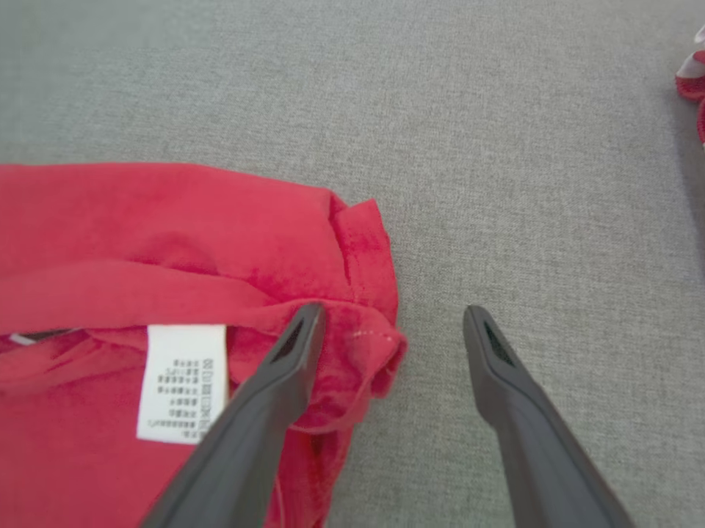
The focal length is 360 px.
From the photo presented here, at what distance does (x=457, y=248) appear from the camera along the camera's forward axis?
0.487 ft

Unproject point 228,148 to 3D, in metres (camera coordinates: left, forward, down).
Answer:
(0.062, 0.196, -0.058)

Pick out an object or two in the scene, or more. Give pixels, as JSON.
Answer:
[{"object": "white label", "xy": [182, 380]}]

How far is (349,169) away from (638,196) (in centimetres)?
13.2

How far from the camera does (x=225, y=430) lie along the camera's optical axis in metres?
0.07

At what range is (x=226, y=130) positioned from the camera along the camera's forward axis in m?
0.20

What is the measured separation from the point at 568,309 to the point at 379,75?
157 mm

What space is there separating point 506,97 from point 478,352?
0.15 metres

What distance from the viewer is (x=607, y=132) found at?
166 millimetres

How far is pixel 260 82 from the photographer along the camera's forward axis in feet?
0.71

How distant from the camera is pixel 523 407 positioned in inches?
2.72

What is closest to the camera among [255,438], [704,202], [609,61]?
[255,438]

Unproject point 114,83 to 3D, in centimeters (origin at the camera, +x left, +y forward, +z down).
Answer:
(13.7, 23.2, -10.4)

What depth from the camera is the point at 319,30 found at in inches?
9.16

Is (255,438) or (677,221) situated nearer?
(255,438)

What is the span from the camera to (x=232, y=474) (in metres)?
0.06

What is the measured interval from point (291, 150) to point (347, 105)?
0.04 meters

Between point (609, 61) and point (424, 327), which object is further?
point (609, 61)
